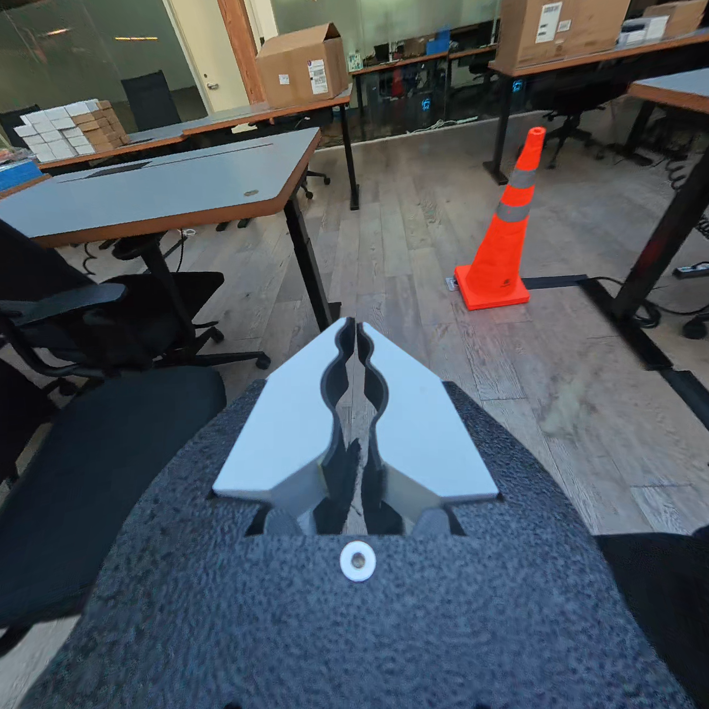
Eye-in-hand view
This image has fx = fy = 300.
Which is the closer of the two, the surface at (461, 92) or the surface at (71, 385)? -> The surface at (71, 385)
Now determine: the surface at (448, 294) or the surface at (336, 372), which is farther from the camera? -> The surface at (448, 294)
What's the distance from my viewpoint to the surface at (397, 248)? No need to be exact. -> 201 centimetres
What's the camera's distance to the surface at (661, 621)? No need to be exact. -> 36 centimetres
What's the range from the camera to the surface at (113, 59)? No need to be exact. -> 366 centimetres
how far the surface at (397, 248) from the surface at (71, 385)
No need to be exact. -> 199 centimetres
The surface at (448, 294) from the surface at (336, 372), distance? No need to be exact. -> 162 centimetres
